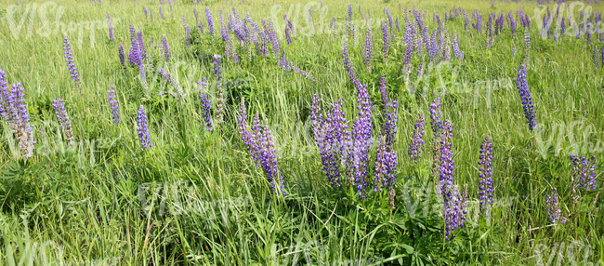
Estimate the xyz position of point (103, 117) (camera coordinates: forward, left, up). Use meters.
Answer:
(2.77, 1.47, 0.11)

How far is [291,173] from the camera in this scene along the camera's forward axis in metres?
2.32

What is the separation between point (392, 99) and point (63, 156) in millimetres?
2669

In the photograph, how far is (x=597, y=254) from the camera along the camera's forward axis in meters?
1.76

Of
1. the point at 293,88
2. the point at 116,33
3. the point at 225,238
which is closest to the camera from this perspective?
the point at 225,238

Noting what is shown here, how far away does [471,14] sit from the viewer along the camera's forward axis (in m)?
11.0

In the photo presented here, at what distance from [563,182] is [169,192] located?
7.32 feet

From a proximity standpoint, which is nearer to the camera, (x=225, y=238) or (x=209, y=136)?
(x=225, y=238)

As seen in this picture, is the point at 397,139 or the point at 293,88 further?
the point at 293,88

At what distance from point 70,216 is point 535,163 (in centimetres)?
263

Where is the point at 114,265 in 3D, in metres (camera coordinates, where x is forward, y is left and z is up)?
(1.67, 0.84, -0.59)

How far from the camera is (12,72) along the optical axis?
3846mm

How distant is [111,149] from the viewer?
2.54 metres

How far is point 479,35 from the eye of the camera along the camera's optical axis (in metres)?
7.09

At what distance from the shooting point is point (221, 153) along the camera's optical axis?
227cm

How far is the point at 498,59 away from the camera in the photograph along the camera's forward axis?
4852mm

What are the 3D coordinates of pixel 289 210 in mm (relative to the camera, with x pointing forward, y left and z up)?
(2033, 68, -421)

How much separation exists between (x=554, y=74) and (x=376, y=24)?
4844mm

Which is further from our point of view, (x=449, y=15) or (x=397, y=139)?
(x=449, y=15)

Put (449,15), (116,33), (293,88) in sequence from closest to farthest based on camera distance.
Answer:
(293,88)
(116,33)
(449,15)

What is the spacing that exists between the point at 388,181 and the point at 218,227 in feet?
2.82

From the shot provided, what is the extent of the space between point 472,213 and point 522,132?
123 cm

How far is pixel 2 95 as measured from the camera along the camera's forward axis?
2.28 meters
